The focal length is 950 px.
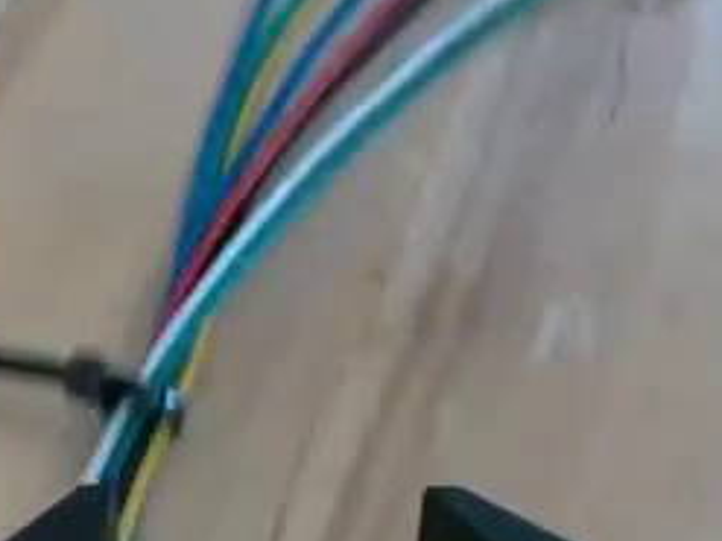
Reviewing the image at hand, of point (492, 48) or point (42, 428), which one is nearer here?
point (42, 428)

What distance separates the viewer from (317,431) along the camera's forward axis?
178 millimetres

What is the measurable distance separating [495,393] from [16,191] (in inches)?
4.07

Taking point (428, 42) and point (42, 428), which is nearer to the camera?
point (42, 428)

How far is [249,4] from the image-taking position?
22.0 cm

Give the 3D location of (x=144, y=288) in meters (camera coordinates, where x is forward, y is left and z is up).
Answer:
(0.184, 0.043, -0.003)

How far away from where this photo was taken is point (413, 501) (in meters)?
0.17

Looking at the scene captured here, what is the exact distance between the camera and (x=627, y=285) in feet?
0.68

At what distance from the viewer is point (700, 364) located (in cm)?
20.1

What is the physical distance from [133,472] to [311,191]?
0.229ft

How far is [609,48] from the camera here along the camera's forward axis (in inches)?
9.15

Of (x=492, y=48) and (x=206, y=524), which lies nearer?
(x=206, y=524)

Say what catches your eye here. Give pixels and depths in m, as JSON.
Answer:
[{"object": "thin black ziptie", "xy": [124, 387], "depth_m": 0.171}]

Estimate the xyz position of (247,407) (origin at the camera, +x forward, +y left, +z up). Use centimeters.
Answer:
(17.7, 2.2, -2.6)

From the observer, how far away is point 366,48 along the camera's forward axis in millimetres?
221

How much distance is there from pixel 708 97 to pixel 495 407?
3.57 inches

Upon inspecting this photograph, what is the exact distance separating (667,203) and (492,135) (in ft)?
0.12

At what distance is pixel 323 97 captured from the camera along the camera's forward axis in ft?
0.69
